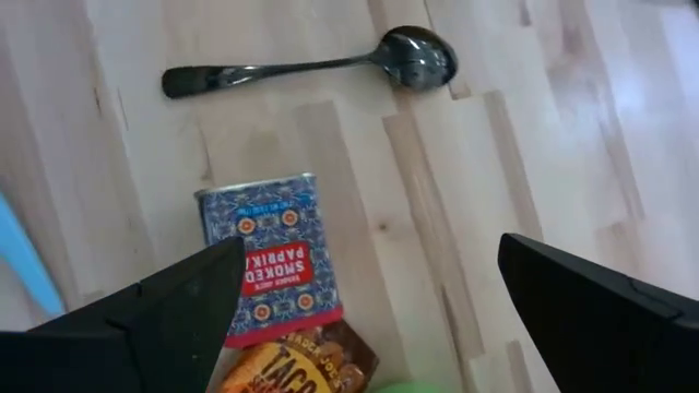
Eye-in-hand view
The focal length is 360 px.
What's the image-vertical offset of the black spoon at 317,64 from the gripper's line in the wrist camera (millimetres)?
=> up by 53
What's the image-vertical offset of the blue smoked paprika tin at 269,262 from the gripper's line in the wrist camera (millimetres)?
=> down by 43
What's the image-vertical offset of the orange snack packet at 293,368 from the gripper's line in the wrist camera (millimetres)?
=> down by 117
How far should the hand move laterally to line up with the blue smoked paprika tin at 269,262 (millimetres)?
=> left by 51
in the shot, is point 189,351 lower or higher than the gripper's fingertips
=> lower
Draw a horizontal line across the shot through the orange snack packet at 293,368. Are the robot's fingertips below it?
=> no
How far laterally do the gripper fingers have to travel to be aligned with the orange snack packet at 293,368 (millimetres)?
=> left by 43
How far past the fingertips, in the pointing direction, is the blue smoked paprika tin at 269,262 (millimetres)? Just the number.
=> 65
